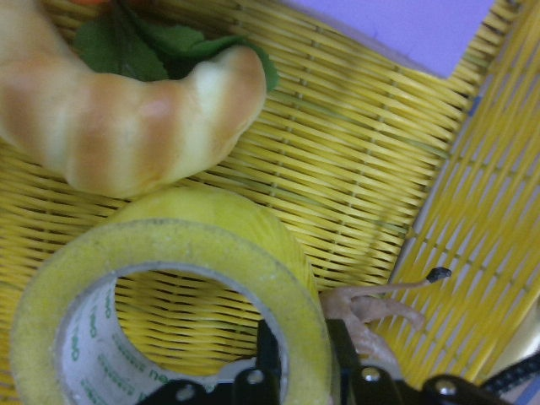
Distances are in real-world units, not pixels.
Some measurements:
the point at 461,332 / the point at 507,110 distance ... 10.5 centimetres
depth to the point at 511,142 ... 17.0 centimetres
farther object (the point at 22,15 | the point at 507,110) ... The point at 507,110
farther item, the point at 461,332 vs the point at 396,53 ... The point at 461,332
